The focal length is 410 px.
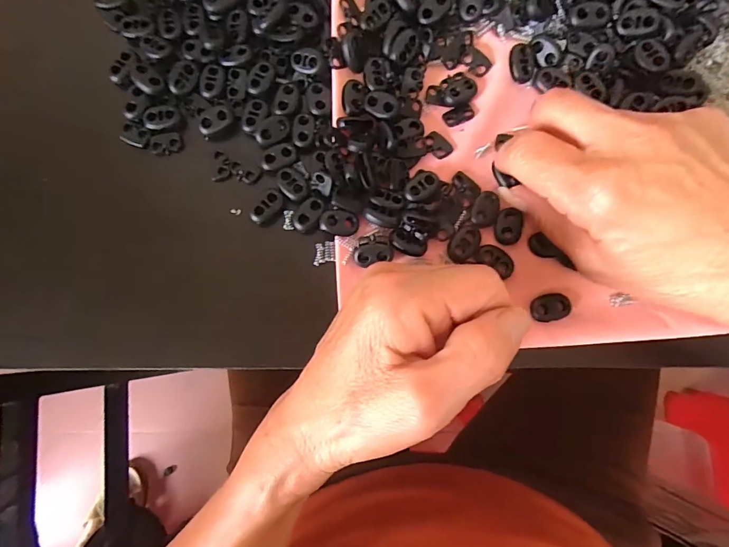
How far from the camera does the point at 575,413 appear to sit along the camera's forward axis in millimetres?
442

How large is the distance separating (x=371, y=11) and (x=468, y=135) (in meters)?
0.093

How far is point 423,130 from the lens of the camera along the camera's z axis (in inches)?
9.41

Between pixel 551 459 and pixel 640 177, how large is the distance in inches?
15.08

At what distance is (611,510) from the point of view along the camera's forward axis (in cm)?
39.9

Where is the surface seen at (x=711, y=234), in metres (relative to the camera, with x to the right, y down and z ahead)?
(0.127, -0.014, 0.148)

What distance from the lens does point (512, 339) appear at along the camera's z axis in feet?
0.514

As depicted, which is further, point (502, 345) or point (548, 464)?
point (548, 464)

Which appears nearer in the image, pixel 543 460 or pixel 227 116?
pixel 227 116

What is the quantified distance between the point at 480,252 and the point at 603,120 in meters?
0.085

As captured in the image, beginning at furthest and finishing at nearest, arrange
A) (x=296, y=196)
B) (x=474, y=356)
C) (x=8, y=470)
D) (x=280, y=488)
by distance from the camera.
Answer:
(x=8, y=470) > (x=296, y=196) > (x=280, y=488) > (x=474, y=356)

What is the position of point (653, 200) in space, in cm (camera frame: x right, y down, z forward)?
(10.7, -2.7, 15.1)

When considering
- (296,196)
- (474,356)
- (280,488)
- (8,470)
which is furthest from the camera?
(8,470)

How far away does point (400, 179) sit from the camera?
229mm

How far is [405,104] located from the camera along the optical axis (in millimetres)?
240

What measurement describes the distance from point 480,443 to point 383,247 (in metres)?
0.340

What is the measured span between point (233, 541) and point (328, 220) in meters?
0.157

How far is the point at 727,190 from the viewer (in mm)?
152

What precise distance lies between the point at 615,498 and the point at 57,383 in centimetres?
62.9

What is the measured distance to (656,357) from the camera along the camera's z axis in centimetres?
30.7

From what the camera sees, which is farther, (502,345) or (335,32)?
(335,32)

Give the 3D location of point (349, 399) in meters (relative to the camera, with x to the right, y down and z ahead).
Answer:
(-0.006, 0.048, 0.155)

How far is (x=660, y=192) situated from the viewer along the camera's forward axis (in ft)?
0.493
